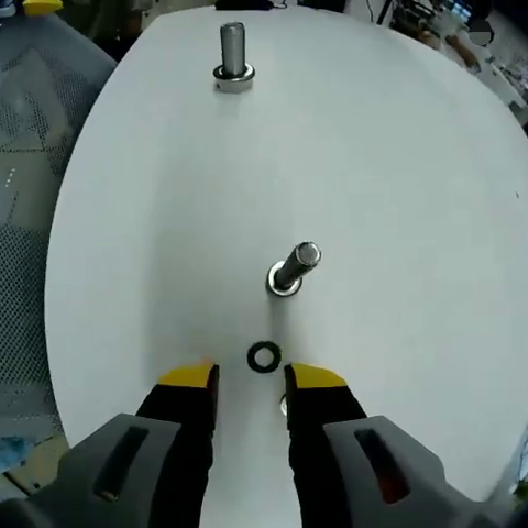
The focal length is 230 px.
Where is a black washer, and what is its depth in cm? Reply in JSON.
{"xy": [262, 355], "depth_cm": 13.1}
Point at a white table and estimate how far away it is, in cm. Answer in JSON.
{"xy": [402, 220], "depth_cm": 15.0}
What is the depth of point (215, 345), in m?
0.13
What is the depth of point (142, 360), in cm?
13.0
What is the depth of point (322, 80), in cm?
18.6
